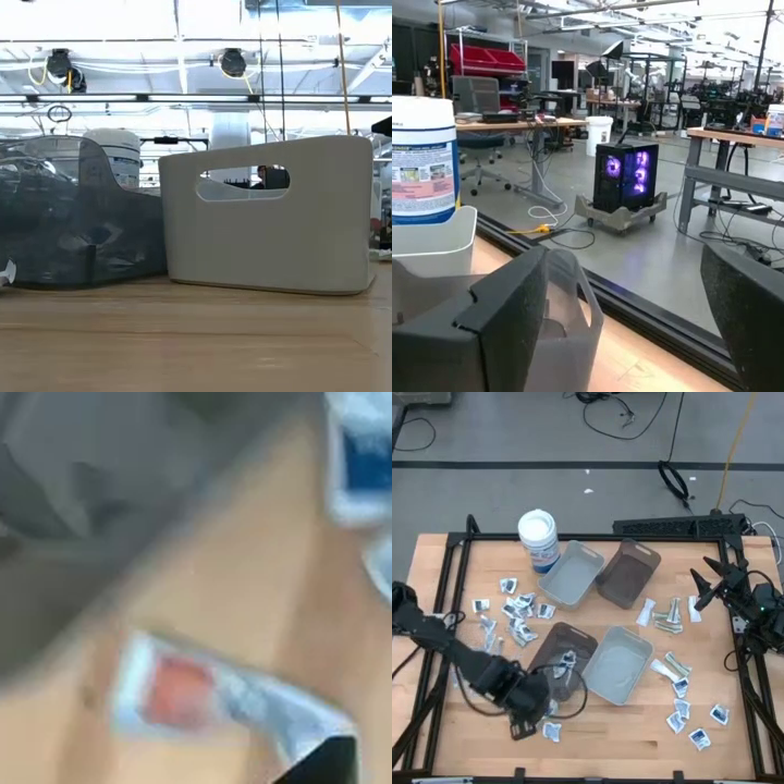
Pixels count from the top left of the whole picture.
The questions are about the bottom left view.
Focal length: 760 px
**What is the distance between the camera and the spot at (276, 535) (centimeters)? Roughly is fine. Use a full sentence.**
The camera sees the spot at (276, 535) at a depth of 20 centimeters.

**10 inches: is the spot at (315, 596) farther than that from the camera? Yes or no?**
No.

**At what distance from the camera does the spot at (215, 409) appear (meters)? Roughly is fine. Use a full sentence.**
From the viewpoint of this photo, the spot at (215, 409) is 0.19 meters away.

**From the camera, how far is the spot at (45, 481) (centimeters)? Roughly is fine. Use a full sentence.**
The spot at (45, 481) appears at a camera distance of 20 centimeters.

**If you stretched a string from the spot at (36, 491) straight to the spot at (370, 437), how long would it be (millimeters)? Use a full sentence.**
The actual distance between the spot at (36, 491) and the spot at (370, 437) is close to 83 millimeters.

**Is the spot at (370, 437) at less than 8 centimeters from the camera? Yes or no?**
No.

